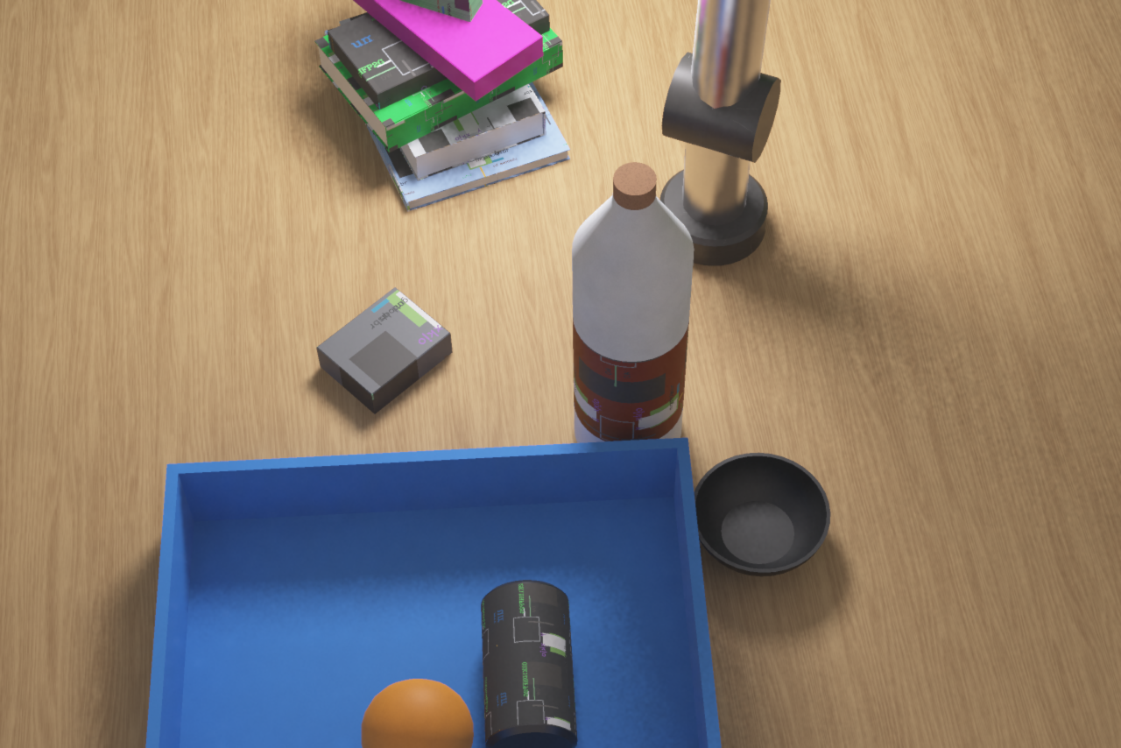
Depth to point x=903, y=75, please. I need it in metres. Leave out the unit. 1.82
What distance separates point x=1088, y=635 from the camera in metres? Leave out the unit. 1.48
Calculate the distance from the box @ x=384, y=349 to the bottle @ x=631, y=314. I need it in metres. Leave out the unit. 0.29
